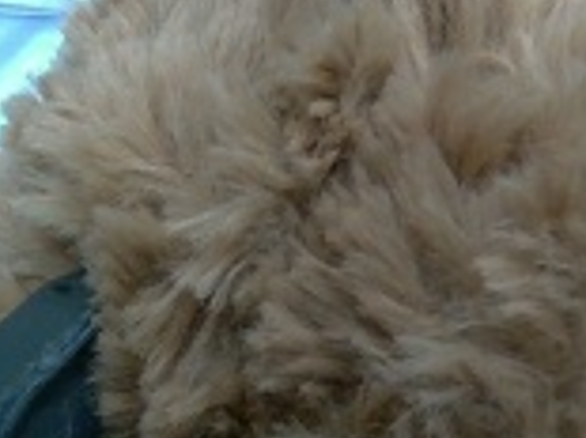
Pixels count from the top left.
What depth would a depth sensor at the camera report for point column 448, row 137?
Approx. 7.6 centimeters
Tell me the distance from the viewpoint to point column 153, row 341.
Approx. 8.2 centimeters
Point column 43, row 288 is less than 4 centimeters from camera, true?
No
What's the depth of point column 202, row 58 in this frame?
Approx. 9.0 centimeters
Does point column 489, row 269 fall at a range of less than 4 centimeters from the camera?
No
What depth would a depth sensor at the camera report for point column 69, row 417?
Approx. 7.9 centimeters
